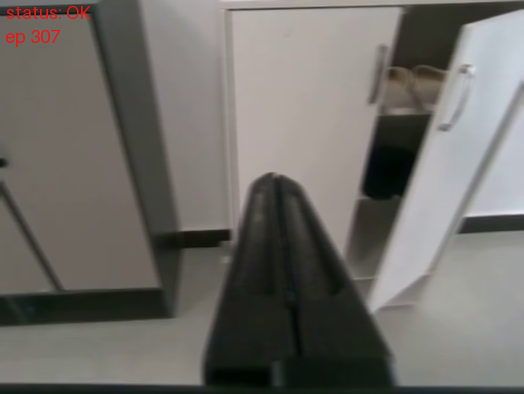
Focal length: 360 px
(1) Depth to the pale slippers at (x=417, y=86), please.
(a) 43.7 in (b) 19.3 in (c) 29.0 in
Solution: (c) 29.0 in
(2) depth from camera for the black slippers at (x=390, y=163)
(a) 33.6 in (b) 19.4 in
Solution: (a) 33.6 in
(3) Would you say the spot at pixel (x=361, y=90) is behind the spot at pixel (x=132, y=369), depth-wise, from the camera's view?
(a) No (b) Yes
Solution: (a) No
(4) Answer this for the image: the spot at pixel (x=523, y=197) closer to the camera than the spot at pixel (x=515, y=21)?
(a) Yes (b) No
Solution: (b) No
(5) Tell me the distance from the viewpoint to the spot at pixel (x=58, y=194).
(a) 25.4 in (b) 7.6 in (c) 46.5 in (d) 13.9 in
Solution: (a) 25.4 in
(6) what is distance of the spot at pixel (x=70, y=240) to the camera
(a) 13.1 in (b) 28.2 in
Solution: (b) 28.2 in
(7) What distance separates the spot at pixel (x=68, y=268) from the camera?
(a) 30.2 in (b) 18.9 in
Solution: (a) 30.2 in
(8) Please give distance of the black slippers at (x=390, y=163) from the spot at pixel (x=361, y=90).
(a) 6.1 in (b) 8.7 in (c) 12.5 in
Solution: (c) 12.5 in
